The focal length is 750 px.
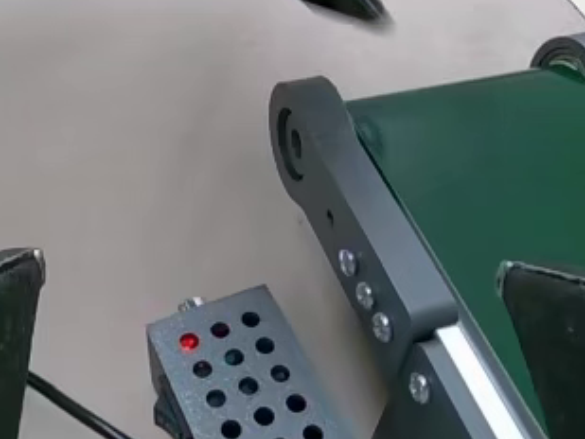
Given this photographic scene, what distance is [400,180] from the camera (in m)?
0.20

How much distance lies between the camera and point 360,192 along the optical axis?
0.20 metres

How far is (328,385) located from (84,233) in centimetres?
9.8

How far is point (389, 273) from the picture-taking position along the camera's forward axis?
18.0 centimetres

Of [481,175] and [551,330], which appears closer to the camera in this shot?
[551,330]

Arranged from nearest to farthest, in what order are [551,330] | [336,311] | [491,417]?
[551,330] < [491,417] < [336,311]

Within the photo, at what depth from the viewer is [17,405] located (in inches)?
3.49

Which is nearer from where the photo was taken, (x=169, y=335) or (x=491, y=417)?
(x=491, y=417)

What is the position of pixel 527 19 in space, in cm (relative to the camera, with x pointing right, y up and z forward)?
(10.7, 9.2, 35.7)

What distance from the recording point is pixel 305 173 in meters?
0.22

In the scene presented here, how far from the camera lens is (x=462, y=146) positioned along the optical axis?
0.22 m

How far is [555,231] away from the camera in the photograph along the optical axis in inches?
7.82

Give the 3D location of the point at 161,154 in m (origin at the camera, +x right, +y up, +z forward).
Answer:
(-0.050, 0.025, 0.281)

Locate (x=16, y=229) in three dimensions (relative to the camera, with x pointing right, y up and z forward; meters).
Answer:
(-0.096, -0.003, 0.252)

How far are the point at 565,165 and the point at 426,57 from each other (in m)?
0.13

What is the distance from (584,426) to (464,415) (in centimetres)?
7.7

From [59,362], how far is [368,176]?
0.11 metres

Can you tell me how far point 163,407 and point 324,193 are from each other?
2.82 inches

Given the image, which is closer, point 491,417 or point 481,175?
point 491,417

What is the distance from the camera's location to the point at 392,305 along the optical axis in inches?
7.05

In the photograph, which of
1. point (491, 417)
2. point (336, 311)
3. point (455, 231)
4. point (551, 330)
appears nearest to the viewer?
point (551, 330)

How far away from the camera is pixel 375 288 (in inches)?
7.33

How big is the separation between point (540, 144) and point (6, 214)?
17.5cm
